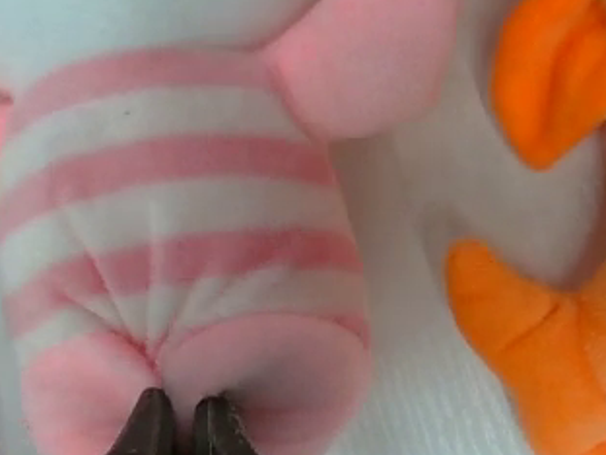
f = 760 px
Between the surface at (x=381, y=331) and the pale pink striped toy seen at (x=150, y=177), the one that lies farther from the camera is the surface at (x=381, y=331).
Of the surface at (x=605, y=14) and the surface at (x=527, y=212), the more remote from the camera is the surface at (x=527, y=212).
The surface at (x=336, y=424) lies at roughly 15.5 cm from the camera.
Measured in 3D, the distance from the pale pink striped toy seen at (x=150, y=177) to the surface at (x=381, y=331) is 7.9 cm.
